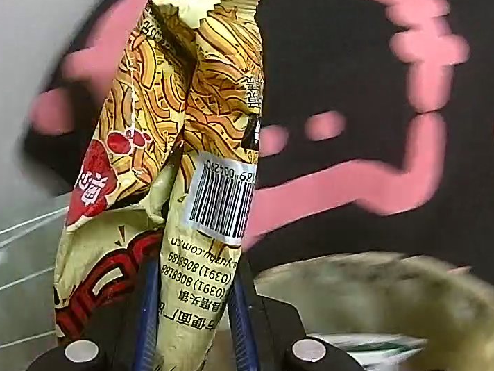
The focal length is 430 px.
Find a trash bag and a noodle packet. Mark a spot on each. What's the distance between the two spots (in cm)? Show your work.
Trash bag: pixel (435, 322), depth: about 22.3 cm
Noodle packet: pixel (185, 169), depth: about 10.4 cm
Difference across the image: about 18.1 cm
Depth difference = 22.3 - 10.4 = 11.9 cm
Distance = sqrt(difference across the image^2 + depth difference^2) = sqrt(18.1^2 + 11.9^2) = 21.7 cm
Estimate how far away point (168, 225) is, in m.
0.10
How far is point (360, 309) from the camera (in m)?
0.25
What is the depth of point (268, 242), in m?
0.30
